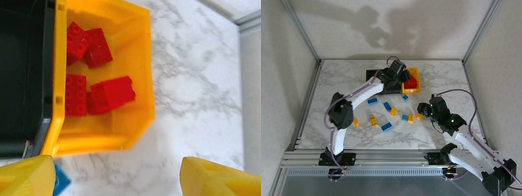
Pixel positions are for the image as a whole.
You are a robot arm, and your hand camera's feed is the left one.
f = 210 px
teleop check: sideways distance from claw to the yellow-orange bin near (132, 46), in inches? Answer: Right 0.7in.
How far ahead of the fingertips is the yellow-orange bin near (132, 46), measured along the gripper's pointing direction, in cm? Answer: Roughly 20.4cm.
